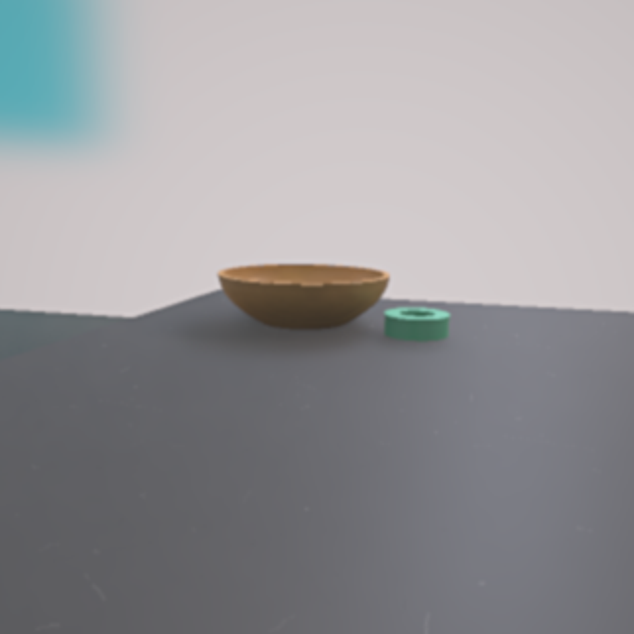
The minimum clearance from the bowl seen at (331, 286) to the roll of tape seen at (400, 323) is 15mm.
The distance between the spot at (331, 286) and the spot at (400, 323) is 67mm.
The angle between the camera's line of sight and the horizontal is 10 degrees.
